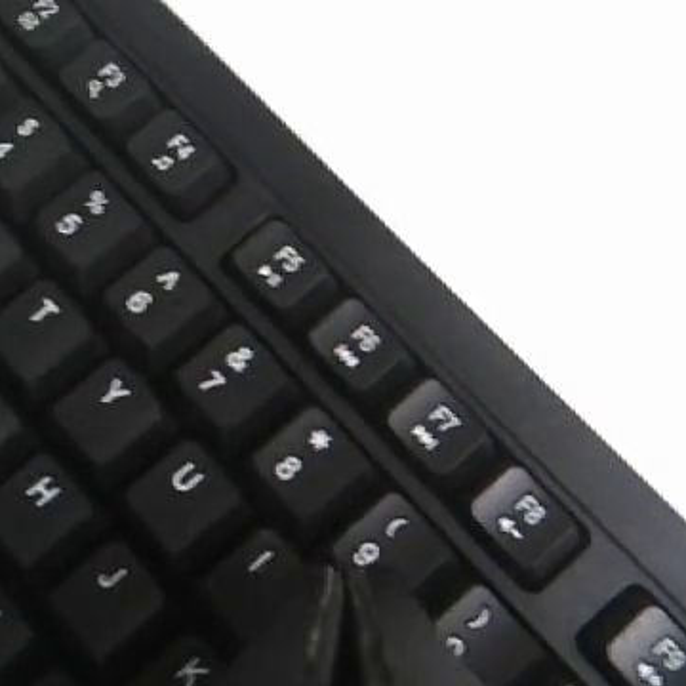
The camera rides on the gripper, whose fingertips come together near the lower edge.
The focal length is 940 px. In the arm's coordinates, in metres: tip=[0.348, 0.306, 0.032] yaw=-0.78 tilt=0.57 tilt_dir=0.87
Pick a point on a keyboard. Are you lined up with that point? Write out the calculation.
Keyboard: pixel (77, 370)
Going straight down, the gripper lands at: (345, 671)
Offset right in the picture ~ -0.046 m
Offset up in the picture ~ 0.048 m
Picture right, in the arm's axes = (cos(yaw), sin(yaw)) = (cos(-0.78), sin(-0.78)) = (0.711, -0.703)
Picture up, in the arm's axes = (-sin(yaw), cos(yaw)) = (0.703, 0.711)
Move = offset right * picture right + offset up * picture up = -0.046 * (0.711, -0.703) + 0.048 * (0.703, 0.711) = (0.001, 0.066) m
New position = tip + move = (0.348, 0.306) + (0.001, 0.066) = (0.349, 0.372) m
Length of the move = sqrt(0.001**2 + 0.066**2) = 0.066 m
Lined up (within 0.02 m)? 0.066 >= 0.02, so no
